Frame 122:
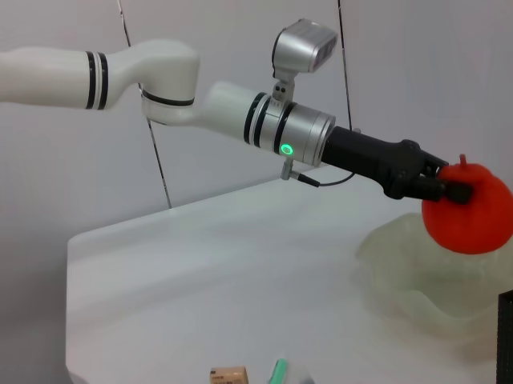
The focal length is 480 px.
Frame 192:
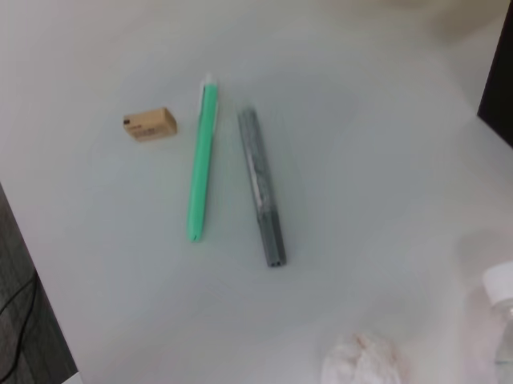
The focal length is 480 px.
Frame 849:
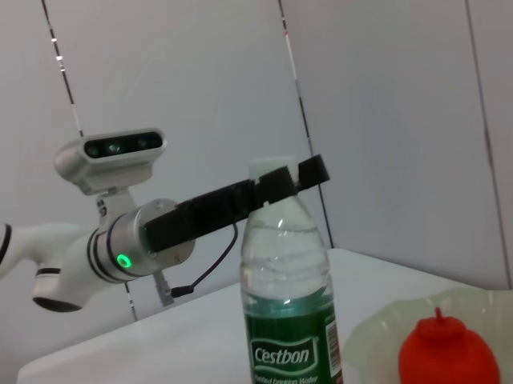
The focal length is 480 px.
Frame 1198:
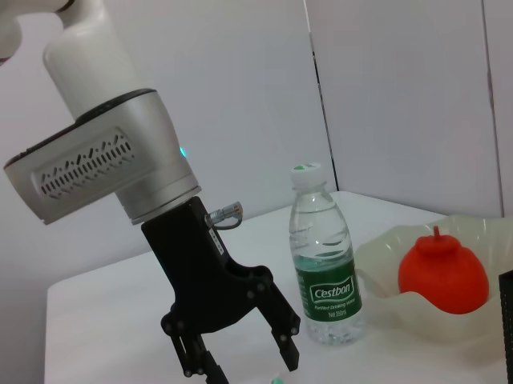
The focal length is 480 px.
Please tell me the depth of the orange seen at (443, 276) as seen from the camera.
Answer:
47.9 centimetres
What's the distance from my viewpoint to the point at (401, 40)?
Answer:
75.5 centimetres
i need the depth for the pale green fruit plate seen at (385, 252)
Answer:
56.5 centimetres
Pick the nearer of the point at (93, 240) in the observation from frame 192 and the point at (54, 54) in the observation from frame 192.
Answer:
the point at (93, 240) in the observation from frame 192
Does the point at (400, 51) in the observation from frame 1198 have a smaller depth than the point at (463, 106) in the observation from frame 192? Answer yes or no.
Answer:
no
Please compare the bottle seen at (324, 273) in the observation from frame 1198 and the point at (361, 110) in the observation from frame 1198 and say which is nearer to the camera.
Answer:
the bottle seen at (324, 273) in the observation from frame 1198
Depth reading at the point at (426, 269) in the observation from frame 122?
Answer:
57.1 centimetres
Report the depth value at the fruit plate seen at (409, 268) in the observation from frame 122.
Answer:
56.9 centimetres
